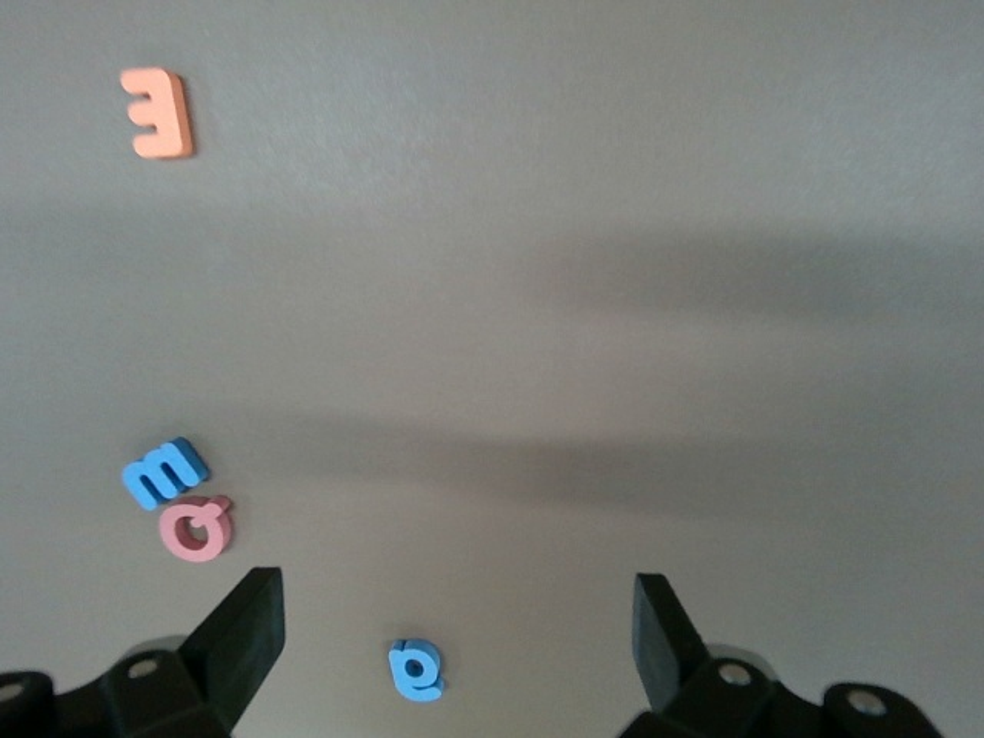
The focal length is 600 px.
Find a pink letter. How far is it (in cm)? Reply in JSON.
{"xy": [196, 528], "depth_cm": 28.5}
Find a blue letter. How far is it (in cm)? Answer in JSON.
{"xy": [414, 672], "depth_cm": 30.2}
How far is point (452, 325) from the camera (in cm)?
25.2
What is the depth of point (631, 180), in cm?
22.9
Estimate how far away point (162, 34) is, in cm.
22.9
